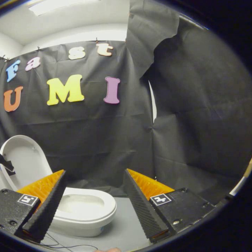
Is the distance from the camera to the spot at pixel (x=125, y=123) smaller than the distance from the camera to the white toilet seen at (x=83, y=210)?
no
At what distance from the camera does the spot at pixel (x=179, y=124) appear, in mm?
704
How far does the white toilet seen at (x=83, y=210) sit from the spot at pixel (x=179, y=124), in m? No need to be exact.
0.84
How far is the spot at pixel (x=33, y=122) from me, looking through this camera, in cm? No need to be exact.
86
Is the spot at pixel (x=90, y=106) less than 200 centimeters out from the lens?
yes
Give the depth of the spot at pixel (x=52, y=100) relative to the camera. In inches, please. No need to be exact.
35
